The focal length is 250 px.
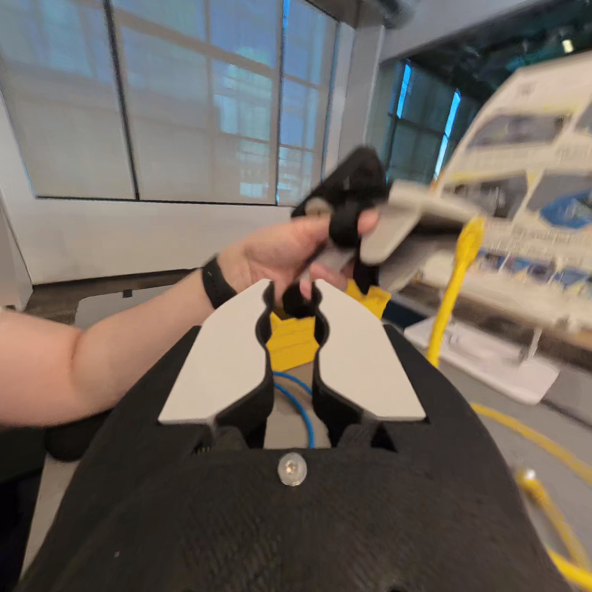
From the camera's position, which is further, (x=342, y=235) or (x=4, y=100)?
(x=4, y=100)

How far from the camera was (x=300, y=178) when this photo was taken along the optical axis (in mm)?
3330

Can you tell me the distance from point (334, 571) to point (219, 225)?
3095 mm

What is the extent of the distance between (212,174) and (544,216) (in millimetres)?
2933

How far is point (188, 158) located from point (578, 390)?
3055mm

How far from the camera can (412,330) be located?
1.760 feet

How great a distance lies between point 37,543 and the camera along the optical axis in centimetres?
19.5

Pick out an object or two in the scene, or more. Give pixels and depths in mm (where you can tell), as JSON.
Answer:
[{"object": "thin blue cable", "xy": [300, 410]}, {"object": "yellow plastic bin", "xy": [295, 343], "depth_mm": 376}]

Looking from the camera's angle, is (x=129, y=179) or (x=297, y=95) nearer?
(x=129, y=179)

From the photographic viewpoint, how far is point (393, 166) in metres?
4.236

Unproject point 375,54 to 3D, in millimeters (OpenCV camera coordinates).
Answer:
(887, -2693, 2765)

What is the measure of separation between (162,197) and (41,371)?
9.014ft

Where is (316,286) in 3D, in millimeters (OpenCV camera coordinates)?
(10, -5, 119)

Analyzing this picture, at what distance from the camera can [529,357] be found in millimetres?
430

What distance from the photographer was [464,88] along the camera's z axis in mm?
4298

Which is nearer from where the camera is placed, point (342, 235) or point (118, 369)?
point (342, 235)

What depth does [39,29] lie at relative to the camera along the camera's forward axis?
5.752ft

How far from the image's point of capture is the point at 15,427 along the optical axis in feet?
1.231
